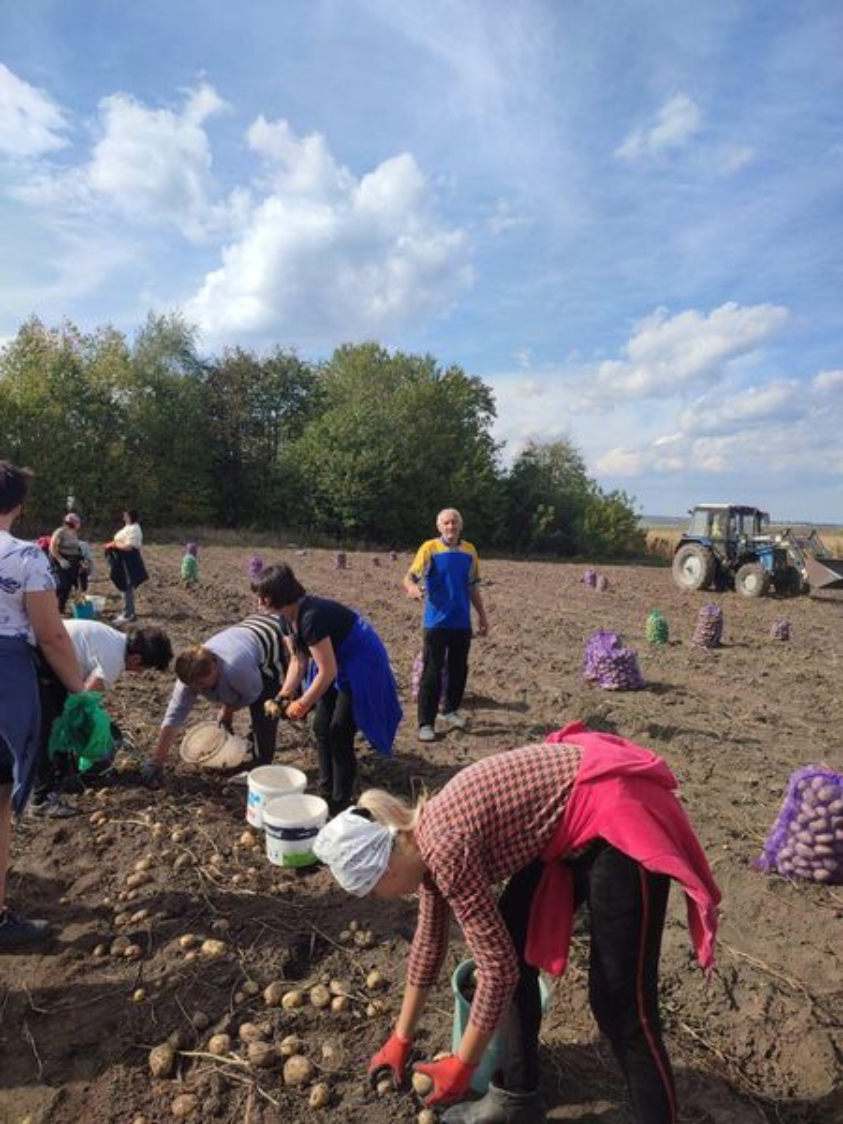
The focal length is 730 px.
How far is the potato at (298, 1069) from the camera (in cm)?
236.7
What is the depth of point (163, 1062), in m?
2.42
